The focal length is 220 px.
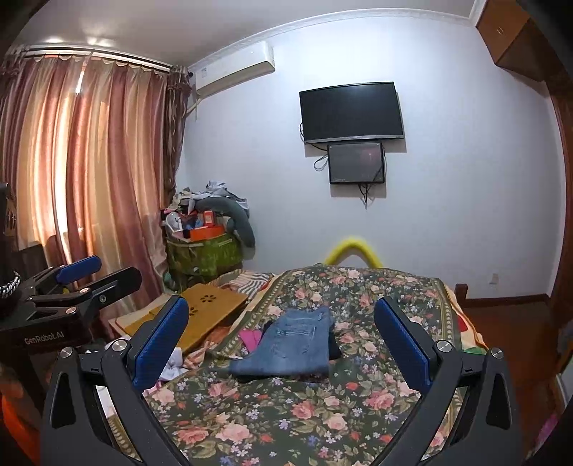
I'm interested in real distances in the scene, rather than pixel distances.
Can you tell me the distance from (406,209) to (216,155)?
1.74 meters

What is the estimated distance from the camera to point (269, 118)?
167.6 cm

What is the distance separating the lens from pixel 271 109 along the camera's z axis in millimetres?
1646

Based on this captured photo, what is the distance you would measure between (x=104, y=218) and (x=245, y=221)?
1195 millimetres

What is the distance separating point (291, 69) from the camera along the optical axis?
4.830ft

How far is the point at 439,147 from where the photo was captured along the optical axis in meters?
1.18

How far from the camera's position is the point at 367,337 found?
571mm

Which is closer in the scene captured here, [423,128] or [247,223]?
[423,128]

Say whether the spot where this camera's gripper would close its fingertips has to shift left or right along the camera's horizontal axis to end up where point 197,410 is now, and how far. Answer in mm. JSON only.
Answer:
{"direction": "left", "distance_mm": 192}

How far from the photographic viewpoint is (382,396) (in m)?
0.35

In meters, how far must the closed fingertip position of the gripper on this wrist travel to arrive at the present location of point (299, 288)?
0.80

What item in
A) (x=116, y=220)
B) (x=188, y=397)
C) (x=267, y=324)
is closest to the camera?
(x=188, y=397)

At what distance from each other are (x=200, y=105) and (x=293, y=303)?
2.17 m

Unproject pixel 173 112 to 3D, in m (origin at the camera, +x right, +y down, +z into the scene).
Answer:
(-1.081, -1.263, 1.787)

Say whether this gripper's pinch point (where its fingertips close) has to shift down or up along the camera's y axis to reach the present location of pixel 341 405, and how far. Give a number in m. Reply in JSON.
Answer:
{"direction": "down", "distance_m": 0.304}

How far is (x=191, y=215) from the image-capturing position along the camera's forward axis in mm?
1871

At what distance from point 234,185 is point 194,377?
67.84 inches

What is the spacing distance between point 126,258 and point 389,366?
181.2 cm

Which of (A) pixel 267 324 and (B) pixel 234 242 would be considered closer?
(A) pixel 267 324

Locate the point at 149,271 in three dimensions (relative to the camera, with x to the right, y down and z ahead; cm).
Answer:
(-109.8, 28.6, 160.3)

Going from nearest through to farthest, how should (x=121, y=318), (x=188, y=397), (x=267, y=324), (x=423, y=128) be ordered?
(x=188, y=397), (x=267, y=324), (x=121, y=318), (x=423, y=128)

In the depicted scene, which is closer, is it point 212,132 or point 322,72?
point 322,72

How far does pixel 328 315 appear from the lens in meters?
0.62

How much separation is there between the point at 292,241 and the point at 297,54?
165.3 cm

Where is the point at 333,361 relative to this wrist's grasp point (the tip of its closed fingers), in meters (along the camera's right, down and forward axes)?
(0.129, 0.270, 0.341)

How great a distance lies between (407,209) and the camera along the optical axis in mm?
1398

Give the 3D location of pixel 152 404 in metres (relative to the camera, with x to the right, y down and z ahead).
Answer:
(-0.306, 0.400, 0.347)
